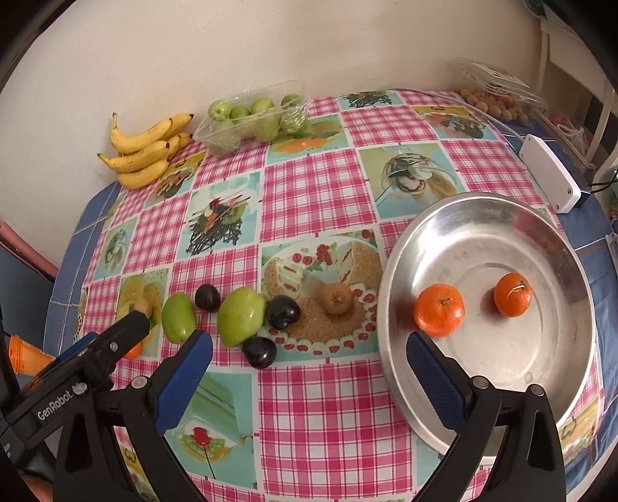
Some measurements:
[request] Always grabbing the rightmost remaining item in view, which of the brown kiwi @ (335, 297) or the oblong green fruit @ (179, 323) gets picked second?
[reply] The oblong green fruit.
[request] In standard pixel coordinates, does the brown kiwi have a smaller x-coordinate than the oblong green fruit @ (179, 323)?
[reply] No.
[request] If you covered the half of the photo that does show the part of the steel bowl @ (468, 239), which half would stay visible, right or left?
[reply] Left.
